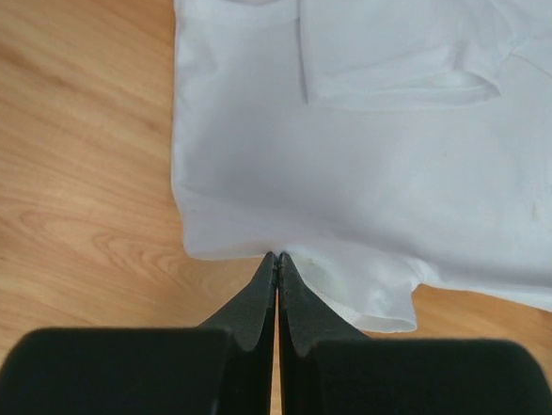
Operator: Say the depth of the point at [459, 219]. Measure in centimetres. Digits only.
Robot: 30.9
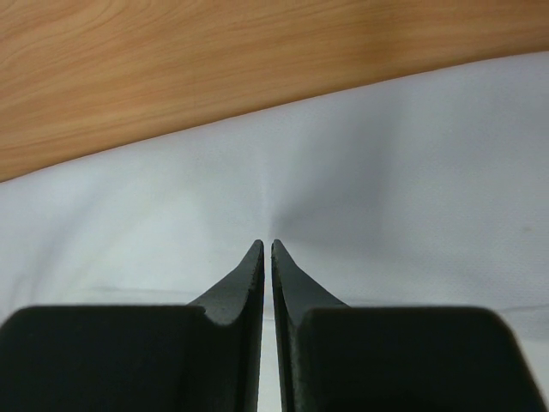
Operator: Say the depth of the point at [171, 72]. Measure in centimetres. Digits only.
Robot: 14.5
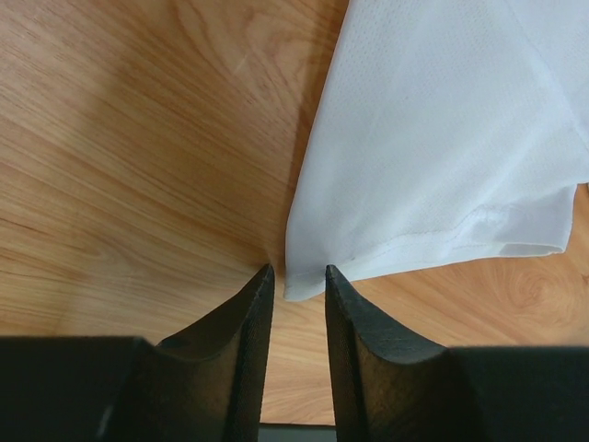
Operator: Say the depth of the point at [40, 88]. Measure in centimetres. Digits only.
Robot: 8.6
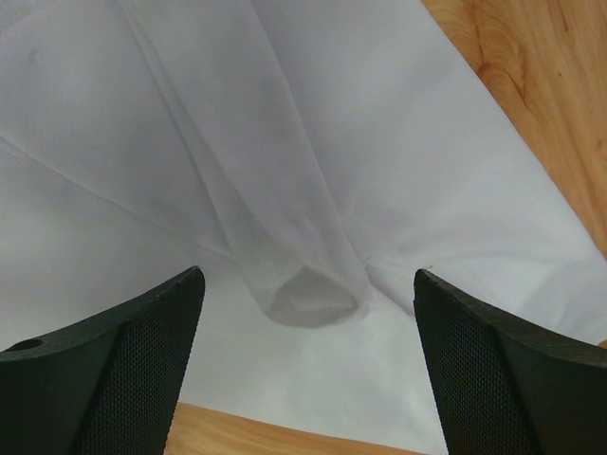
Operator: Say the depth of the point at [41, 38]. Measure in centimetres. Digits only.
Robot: 11.8
